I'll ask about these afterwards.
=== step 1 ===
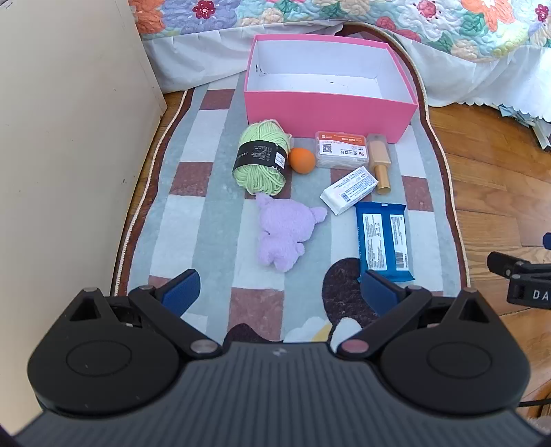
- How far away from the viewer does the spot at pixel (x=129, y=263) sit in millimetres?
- Roughly 350 mm.
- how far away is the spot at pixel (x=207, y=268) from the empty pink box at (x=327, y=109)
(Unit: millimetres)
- Roughly 300 mm.
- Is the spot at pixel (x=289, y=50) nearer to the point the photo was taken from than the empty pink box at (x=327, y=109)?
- No.
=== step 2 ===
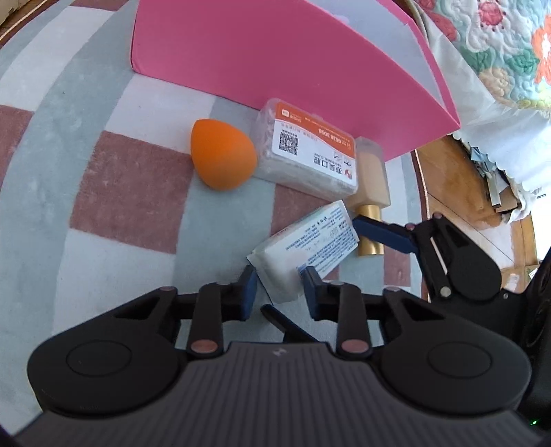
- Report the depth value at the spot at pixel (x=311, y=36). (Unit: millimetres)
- Roughly 130 mm.
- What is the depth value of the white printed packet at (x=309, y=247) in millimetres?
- Roughly 169 mm.
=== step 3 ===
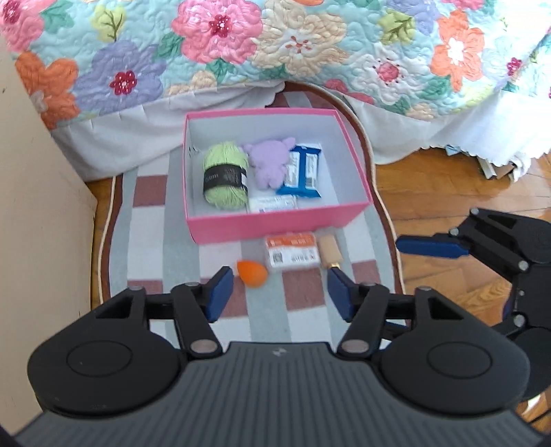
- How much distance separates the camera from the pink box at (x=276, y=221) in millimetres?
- Roughly 373 mm.
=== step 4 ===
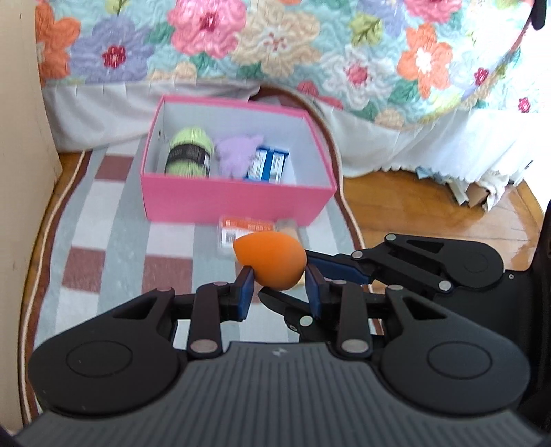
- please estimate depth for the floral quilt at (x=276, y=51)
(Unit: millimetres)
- Roughly 396 mm.
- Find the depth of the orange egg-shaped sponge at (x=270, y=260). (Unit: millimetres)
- Roughly 156 mm.
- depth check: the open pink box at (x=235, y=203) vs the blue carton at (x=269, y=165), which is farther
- The blue carton.
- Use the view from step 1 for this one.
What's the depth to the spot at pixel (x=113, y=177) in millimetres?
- Roughly 342 mm.
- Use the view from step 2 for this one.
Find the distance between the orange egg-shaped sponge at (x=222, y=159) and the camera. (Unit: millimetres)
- Roughly 146 mm.
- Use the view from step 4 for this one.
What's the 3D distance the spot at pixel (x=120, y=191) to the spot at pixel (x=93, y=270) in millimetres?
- Roughly 149 mm.
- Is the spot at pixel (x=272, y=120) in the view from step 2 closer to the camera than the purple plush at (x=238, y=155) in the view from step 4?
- Yes.
